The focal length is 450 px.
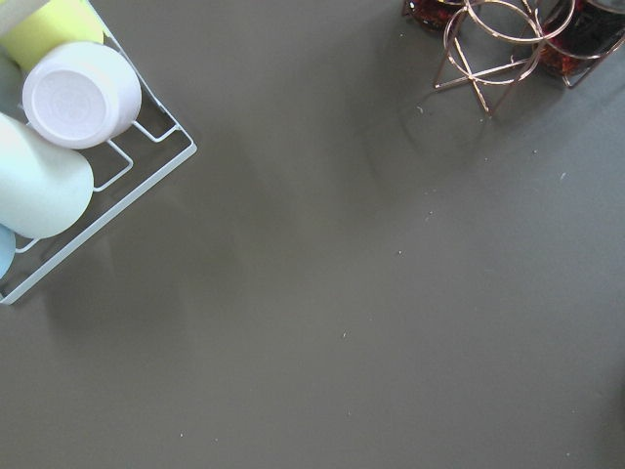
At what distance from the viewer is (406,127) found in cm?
45.2

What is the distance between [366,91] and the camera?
1.517 feet

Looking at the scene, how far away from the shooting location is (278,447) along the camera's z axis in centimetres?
38.5

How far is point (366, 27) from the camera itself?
47.9 centimetres

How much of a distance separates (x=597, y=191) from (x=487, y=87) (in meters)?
0.146

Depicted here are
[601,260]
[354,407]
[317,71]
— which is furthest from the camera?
[317,71]

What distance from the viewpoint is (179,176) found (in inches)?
17.53

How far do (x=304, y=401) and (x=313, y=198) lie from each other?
0.184 meters

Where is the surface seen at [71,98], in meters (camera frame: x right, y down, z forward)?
(-0.156, -0.090, 0.292)

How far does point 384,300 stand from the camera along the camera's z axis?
0.413 m

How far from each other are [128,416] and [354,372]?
200 millimetres

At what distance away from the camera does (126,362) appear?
0.405 metres

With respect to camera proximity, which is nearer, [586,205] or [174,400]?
[174,400]

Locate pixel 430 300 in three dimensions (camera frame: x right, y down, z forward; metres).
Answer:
(0.106, 0.057, 0.412)

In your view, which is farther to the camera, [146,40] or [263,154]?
[146,40]

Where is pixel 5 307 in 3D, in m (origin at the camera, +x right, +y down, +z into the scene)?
(-0.285, 0.065, 0.418)

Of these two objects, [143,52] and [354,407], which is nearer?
[354,407]

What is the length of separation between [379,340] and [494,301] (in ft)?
0.363

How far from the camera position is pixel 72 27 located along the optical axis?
0.312 meters

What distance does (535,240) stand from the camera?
423 mm

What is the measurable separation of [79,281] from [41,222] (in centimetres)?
10.4

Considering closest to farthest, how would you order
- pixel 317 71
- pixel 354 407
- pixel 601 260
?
pixel 354 407 < pixel 601 260 < pixel 317 71

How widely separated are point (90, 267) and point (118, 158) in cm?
10.9
